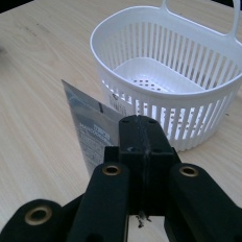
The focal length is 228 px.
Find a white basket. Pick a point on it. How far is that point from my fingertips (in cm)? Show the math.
Where the fingertips would meet: pixel (132, 130), depth ~ 11.2 cm
White basket: pixel (226, 93), depth ~ 19.1 cm
Ahead = object depth - fingertip depth = 19.1 - 11.2 = 7.9 cm
Right of the fingertips ~ 8.6 cm
Down from the fingertips ~ -2.6 cm
Straight-line distance = sqrt(ahead**2 + right**2 + down**2) = sqrt(7.9**2 + 8.6**2 + (-2.6)**2) = 12.0 cm
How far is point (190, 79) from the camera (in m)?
0.285
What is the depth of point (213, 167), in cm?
24.2
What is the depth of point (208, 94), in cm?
17.8
